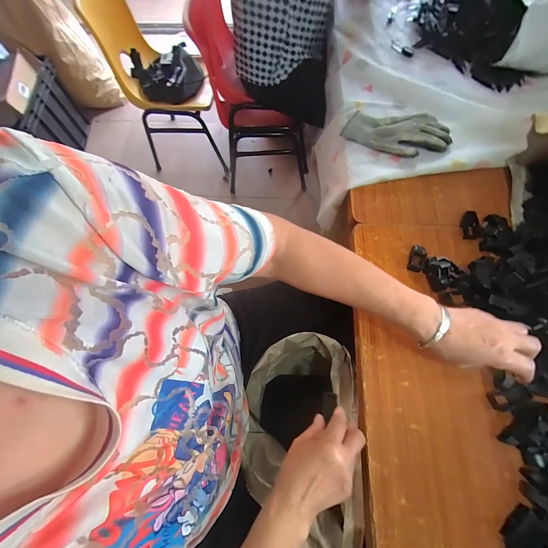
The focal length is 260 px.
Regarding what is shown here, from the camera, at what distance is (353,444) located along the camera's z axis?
12.95 inches

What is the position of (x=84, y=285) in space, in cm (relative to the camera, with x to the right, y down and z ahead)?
(-12.4, 0.8, 17.0)

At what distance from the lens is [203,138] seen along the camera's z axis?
1098 millimetres

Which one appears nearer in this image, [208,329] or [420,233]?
[208,329]

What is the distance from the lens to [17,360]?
0.141m

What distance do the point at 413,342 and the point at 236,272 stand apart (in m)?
0.311

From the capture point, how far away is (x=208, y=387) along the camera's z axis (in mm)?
283

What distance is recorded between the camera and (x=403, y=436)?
0.358 m

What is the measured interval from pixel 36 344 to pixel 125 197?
10.5 cm

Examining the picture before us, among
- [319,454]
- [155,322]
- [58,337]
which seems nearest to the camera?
[58,337]

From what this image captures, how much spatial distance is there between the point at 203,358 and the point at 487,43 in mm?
927

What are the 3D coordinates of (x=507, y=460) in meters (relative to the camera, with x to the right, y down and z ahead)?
(0.319, 0.254, 0.348)

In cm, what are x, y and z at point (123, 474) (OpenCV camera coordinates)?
(-11.8, 15.8, 20.0)

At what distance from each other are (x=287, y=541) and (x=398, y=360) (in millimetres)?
268

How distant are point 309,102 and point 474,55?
0.441m

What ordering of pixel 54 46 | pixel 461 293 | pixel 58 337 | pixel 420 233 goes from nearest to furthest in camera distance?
1. pixel 58 337
2. pixel 461 293
3. pixel 420 233
4. pixel 54 46

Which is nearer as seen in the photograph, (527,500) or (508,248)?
(527,500)

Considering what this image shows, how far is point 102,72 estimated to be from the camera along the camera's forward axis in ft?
4.235

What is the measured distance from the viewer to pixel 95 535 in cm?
17.4

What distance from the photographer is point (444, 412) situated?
372mm

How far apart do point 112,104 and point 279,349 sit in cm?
164.2

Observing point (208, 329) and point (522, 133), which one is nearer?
point (208, 329)

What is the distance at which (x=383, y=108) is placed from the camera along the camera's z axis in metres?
0.606
